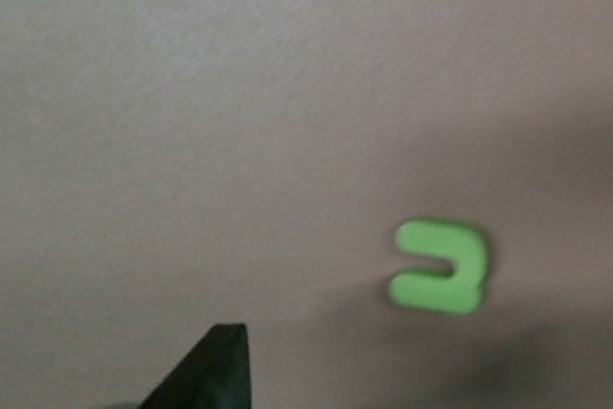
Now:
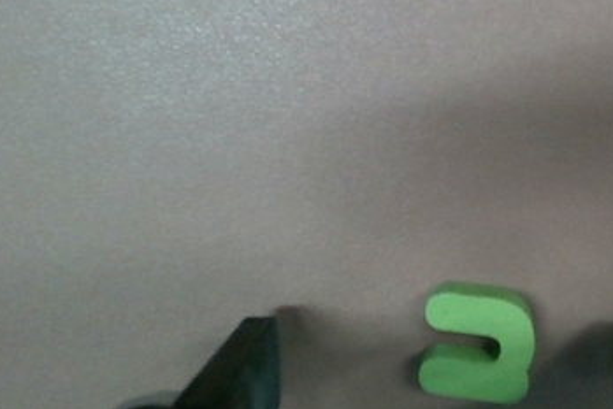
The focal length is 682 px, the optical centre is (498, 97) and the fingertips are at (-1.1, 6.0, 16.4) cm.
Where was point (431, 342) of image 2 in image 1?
[400, 266]
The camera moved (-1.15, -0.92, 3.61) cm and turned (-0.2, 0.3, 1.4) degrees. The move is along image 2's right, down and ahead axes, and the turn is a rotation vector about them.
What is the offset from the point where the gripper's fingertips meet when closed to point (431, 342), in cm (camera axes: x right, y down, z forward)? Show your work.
In image 1: (400, 266)
Lens distortion: small
With the camera's turn undone = (400, 266) rotated by (0.2, -0.3, -1.4) degrees = (401, 266)
Shift in y = 266 − 342 = -76 px
Pixels from centre = 266 − 97 = 169 px
Depth = (focal length × move down − pixels from centre × move ahead) ÷ shift = (682 × (-0.92) − 169 × 3.61) ÷ (-76) = (-627.44 − 610.09) ÷ (-76) = -1237.53 ÷ (-76) = 16.3 cm
Right of the camera = (x − centre x) × depth ÷ focal length = (431 − 498) × 16.3 ÷ 682 = -1.6 cm
Down from the camera = (y − centre y) × depth ÷ focal length = (342 − 97) × 16.3 ÷ 682 = 5.9 cm
Offset = (right, down, depth) − fingertips = (-1.6, 5.9, 16.3) − (-1.1, 6.0, 16.4) = (-0.5, -0.1, -0.1) cm
Between the fingers? yes
